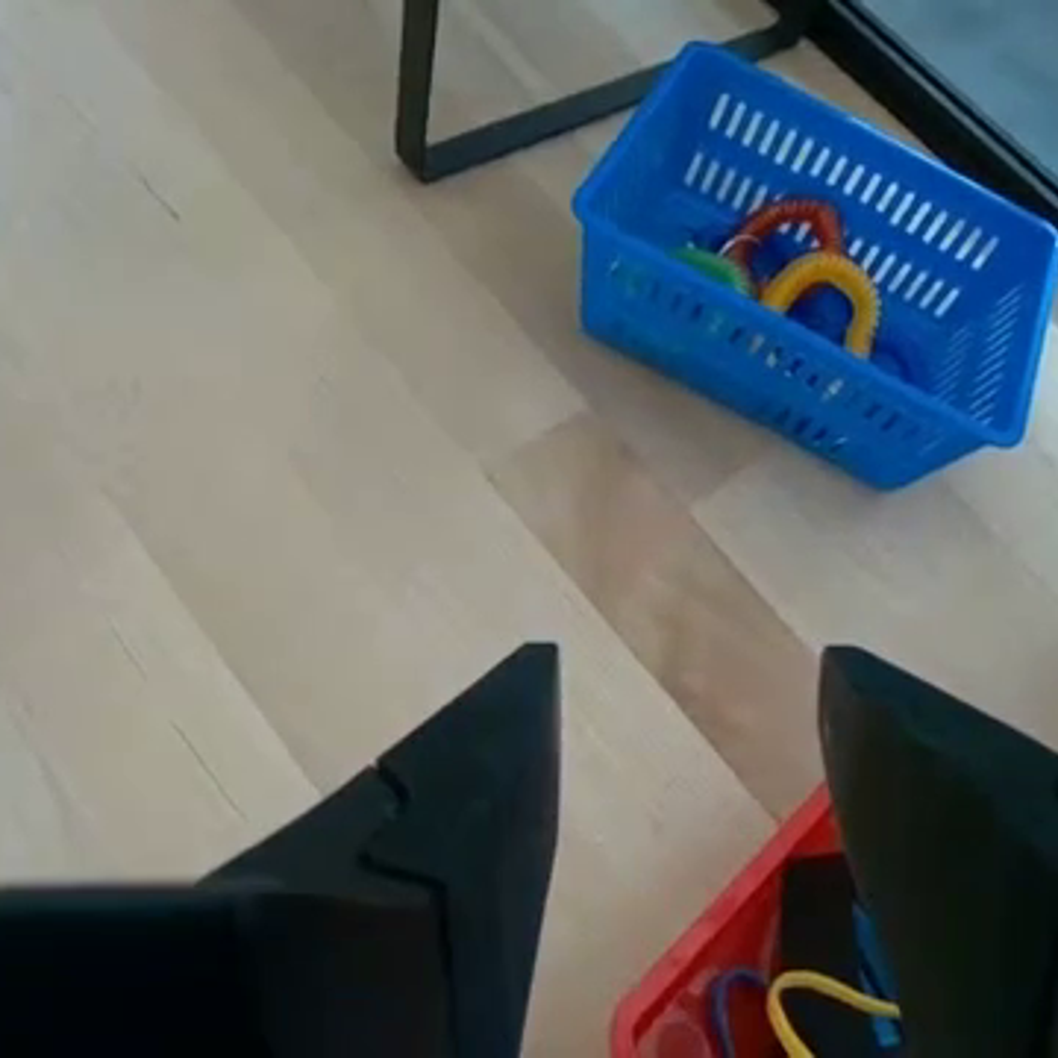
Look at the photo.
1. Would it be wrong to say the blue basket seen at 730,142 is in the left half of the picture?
Yes.
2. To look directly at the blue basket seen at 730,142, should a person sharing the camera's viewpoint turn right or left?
Right.
